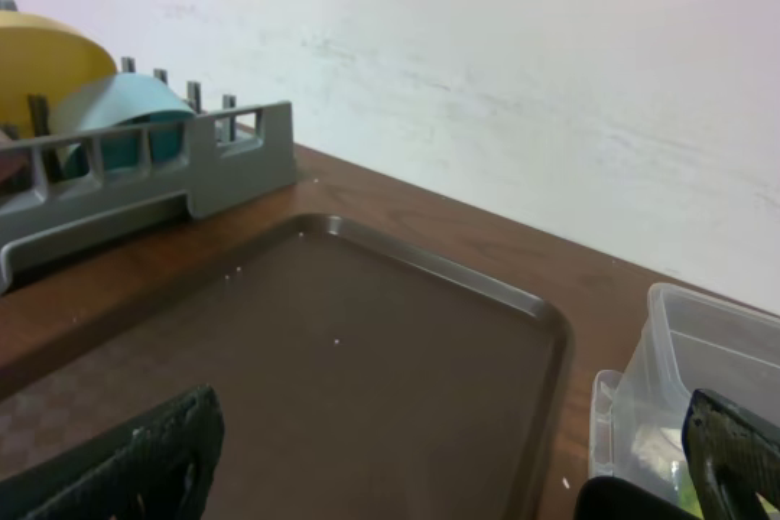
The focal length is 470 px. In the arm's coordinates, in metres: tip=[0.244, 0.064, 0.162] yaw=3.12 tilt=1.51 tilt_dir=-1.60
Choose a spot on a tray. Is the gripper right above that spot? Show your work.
Tray: at (382, 360)
Spot straight below the gripper: below the image
Error right in the image ≈ -0.020 m
Error up in the image ≈ 0.203 m
Image right, in the arm's axes = (cos(yaw), sin(yaw)) = (cos(3.12), sin(3.12)) = (-1.000, 0.022)
Image up, in the arm's axes = (-sin(yaw), cos(yaw)) = (-0.022, -1.000)
Move = error right × image right + error up × image up = -0.020 × (-1.000, 0.022) + 0.203 × (-0.022, -1.000) = (0.016, -0.203) m
Target = tip + move = (0.244, 0.064) + (0.016, -0.203) = (0.260, -0.139) m
Length of the move = √(0.016² + (-0.203)²) = 0.204 m
Lined up (within 0.02 m)? 0.204 ≥ 0.02, so no
